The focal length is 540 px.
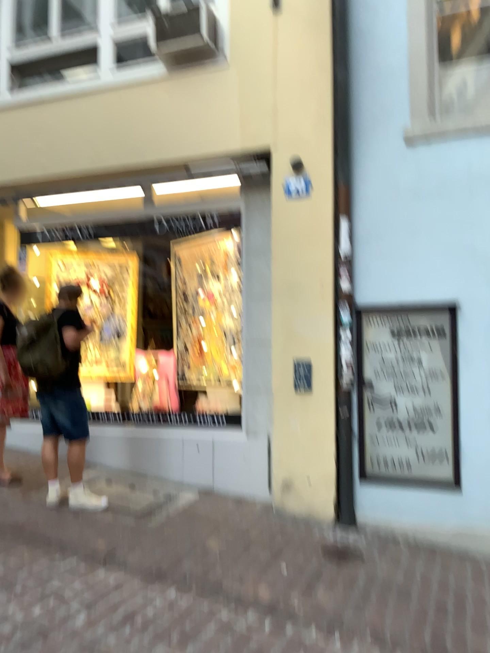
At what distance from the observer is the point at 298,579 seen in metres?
3.40

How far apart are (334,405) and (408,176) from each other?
1858 millimetres

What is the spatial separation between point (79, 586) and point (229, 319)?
2505 mm

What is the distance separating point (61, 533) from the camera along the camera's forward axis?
12.1 ft

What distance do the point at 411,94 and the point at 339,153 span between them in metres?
0.70

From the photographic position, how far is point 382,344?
13.6ft

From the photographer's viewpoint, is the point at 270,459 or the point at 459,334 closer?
the point at 459,334

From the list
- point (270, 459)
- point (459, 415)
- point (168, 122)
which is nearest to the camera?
point (459, 415)

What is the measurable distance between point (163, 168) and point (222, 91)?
82 cm

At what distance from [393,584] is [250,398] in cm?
180

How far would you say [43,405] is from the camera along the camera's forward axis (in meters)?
4.11

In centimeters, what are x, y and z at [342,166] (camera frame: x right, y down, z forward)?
(77, -121, 430)

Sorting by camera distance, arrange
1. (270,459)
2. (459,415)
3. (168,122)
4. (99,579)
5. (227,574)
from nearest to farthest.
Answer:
(99,579), (227,574), (459,415), (270,459), (168,122)

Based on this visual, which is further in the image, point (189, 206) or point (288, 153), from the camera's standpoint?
point (189, 206)

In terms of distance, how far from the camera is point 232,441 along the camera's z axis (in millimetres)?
4629

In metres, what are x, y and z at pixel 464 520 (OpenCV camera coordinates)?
(1.56, 1.42, 3.84)

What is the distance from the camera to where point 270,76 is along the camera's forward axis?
4562 millimetres

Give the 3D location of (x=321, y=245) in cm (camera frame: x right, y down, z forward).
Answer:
(61, -59, 429)

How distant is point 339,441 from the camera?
4141mm

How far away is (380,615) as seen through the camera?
3104 millimetres

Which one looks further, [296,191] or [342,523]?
[296,191]

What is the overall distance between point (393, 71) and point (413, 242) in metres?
1.42

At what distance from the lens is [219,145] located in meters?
4.68
